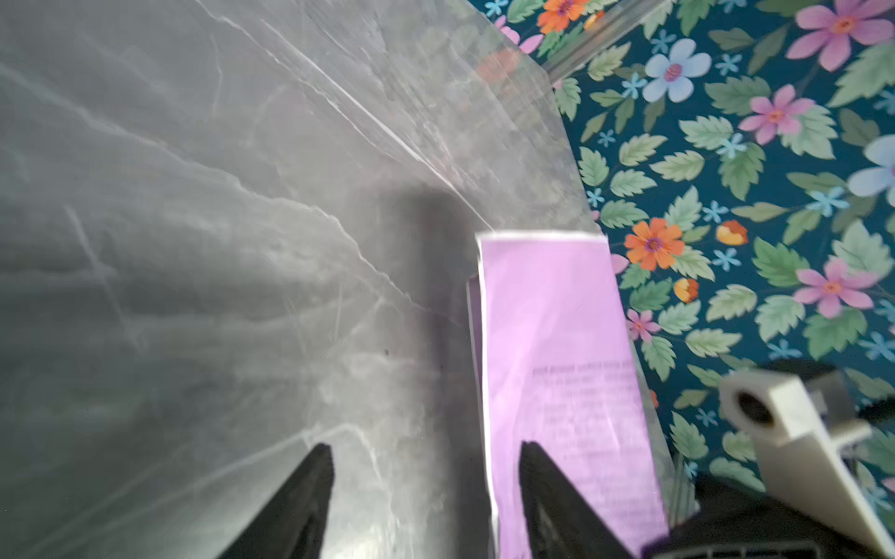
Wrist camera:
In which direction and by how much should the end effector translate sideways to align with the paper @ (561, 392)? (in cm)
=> right by 7.2
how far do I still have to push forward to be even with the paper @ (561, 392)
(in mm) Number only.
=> 68
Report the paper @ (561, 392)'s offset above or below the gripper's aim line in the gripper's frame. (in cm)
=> down by 4.5
